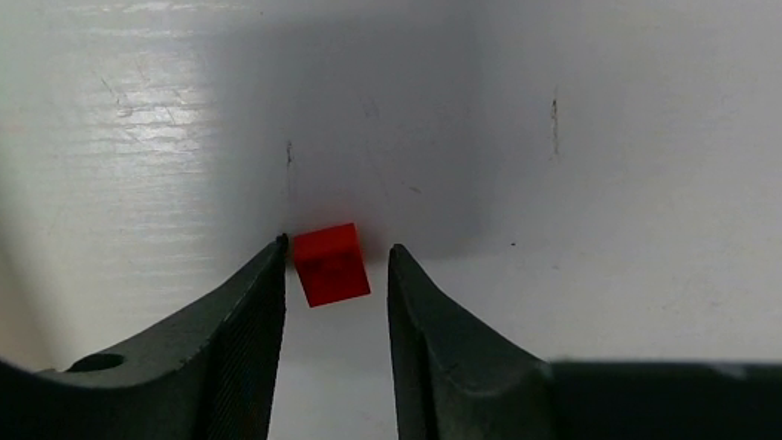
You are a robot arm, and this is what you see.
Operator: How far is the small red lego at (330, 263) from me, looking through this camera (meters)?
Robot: 0.146 meters
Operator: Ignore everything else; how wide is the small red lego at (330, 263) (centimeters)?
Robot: 1.7 centimeters
